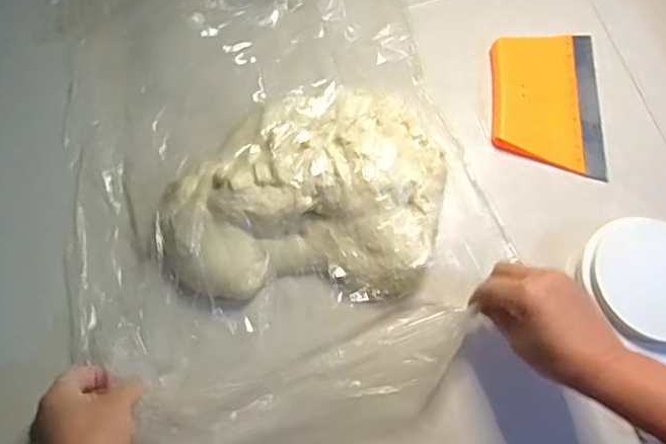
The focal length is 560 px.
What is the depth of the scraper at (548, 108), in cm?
66.6
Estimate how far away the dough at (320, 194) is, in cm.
57.4
